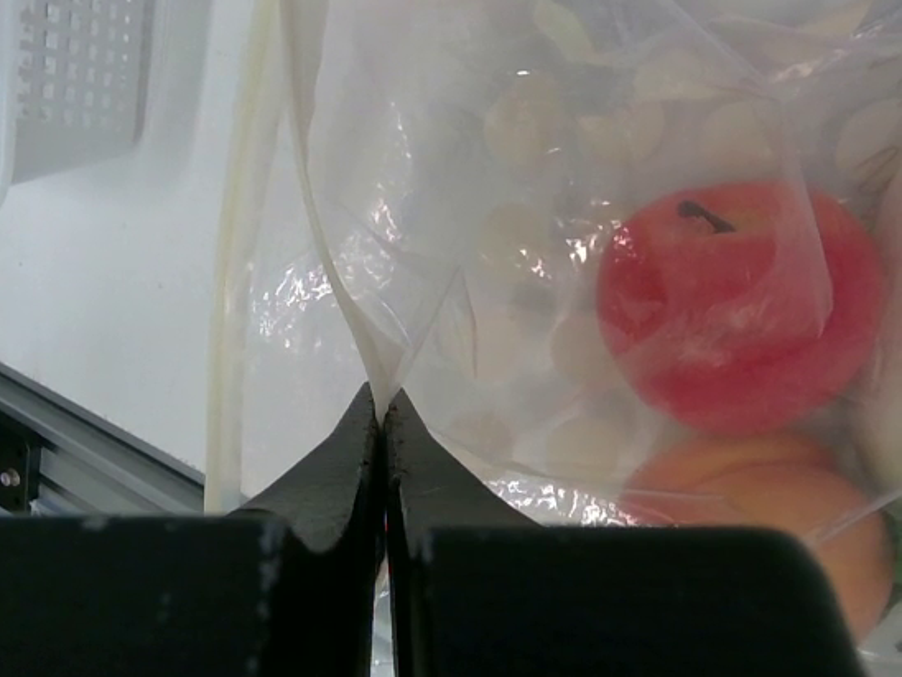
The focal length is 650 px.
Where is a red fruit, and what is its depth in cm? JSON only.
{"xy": [721, 335], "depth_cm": 23.2}
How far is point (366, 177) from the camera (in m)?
0.293
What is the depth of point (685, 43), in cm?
23.1
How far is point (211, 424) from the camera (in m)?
0.368
